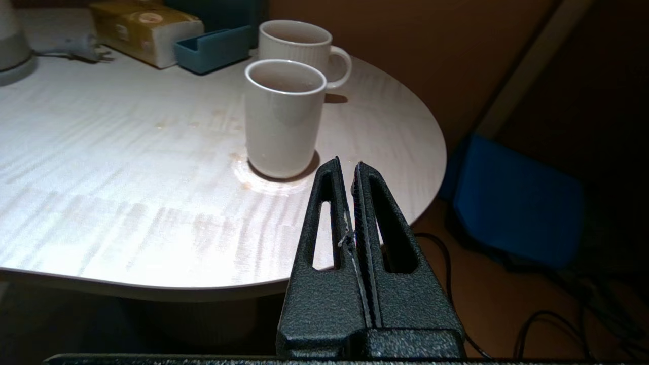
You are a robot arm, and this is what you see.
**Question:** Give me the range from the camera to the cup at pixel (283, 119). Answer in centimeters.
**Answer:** Approximately 27.6 cm.

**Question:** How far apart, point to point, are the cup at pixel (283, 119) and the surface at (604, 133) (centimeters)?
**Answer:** I get 79.6 cm.

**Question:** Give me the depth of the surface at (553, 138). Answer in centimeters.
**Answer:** Looks like 74.7 cm.

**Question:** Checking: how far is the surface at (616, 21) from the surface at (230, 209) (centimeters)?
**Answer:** About 75.0 cm.

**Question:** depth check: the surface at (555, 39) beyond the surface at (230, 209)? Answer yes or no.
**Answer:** Yes.

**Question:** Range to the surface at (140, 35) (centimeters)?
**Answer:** I'd say 46.7 cm.

